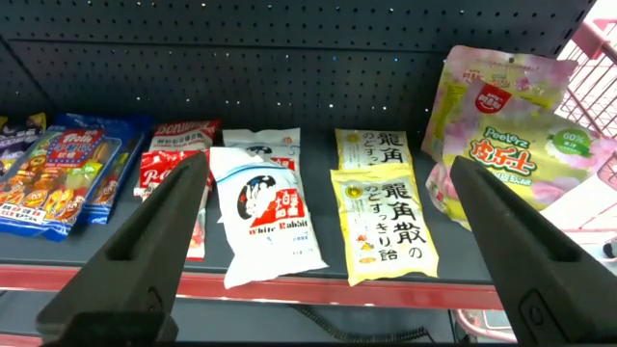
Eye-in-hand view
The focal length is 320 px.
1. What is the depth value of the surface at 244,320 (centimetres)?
68.7 centimetres
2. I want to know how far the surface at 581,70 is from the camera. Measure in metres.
0.401 metres
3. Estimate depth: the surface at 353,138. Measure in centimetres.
50.1 centimetres
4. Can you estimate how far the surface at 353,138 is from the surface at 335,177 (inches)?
3.3 inches
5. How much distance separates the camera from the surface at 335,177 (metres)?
0.457 metres
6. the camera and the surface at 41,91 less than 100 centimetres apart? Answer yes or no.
Yes
